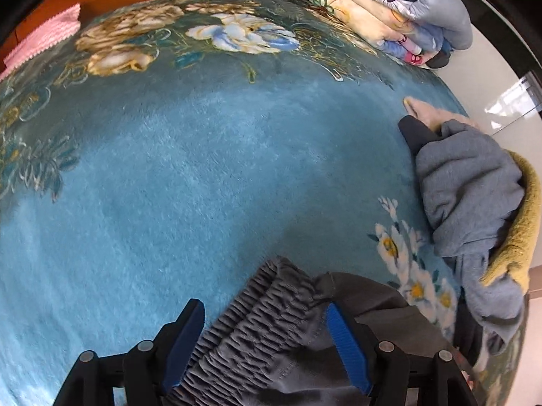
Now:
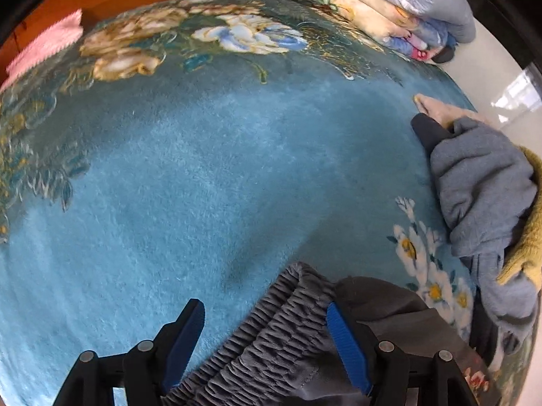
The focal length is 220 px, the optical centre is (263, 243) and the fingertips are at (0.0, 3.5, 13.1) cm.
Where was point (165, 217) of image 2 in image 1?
[149, 211]
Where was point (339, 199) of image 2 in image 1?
[320, 196]
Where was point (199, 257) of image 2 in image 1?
[180, 249]
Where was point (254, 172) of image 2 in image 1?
[237, 169]
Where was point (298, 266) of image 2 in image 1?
[276, 259]
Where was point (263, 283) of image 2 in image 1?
[242, 276]
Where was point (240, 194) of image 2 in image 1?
[222, 189]
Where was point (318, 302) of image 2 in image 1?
[297, 295]
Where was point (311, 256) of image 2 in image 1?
[290, 251]
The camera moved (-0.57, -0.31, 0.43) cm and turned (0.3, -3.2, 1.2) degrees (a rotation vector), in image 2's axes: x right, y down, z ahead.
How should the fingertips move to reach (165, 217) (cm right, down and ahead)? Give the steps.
In image 1: (149, 211)
Lens distortion: too large to triangulate
Estimated depth: about 14.0 cm
Right of the camera: about -6.8 cm
Down from the camera: about -1.8 cm
From the fingertips = (right, down, depth) - fingertips = (-6.8, -1.8, 14.0) - (0.0, 3.5, 13.1) = (-6.8, -5.3, 0.9) cm
Would the fingertips close on that exact spot? no
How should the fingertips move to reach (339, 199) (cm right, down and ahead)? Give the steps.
In image 1: (320, 196)
Lens distortion: small
With the camera's turn undone = (320, 196) rotated by (-0.3, 3.2, -1.2) degrees = (332, 195)
Disparity in x = 332 - 339 = -7 px, too small to triangulate
Estimated depth: about 17.9 cm
Right of the camera: about 6.5 cm
Down from the camera: about -3.8 cm
From the fingertips = (right, down, depth) - fingertips = (6.5, -3.8, 17.9) - (0.0, 3.5, 13.1) = (6.5, -7.3, 4.8) cm
Would the fingertips close on that exact spot? no
